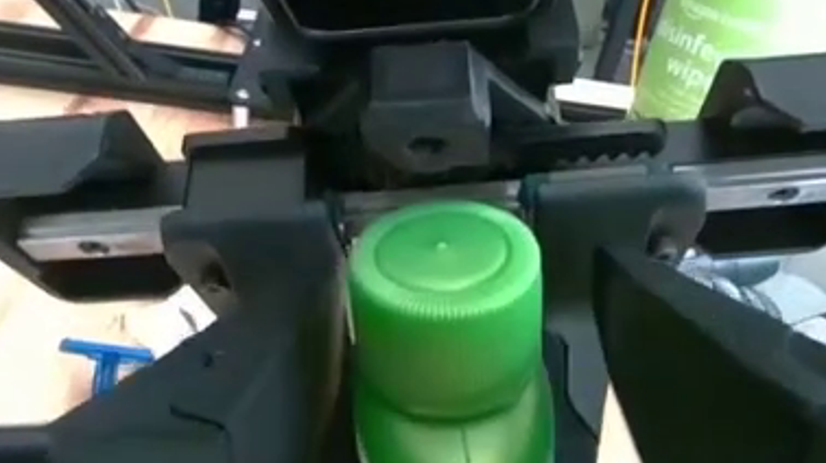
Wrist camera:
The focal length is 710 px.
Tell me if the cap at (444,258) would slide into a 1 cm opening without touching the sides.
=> no
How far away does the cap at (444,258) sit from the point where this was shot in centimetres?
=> 8.3
